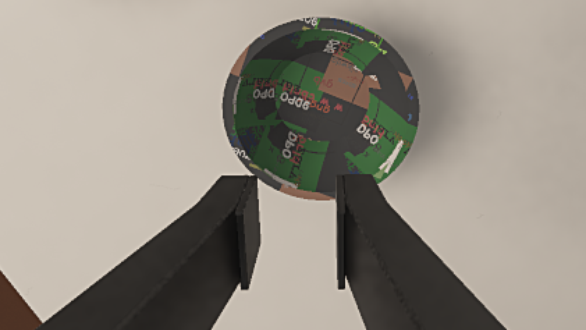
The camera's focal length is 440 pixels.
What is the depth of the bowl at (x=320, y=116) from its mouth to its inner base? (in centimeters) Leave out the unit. 2.5
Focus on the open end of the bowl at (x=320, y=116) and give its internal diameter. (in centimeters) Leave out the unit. 8.2
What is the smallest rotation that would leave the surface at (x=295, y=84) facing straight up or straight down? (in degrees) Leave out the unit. 0
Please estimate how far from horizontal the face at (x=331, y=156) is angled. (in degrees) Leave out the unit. 53
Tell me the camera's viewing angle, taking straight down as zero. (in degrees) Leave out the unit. 29
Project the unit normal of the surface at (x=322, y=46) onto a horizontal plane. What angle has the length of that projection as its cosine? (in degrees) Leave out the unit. 40
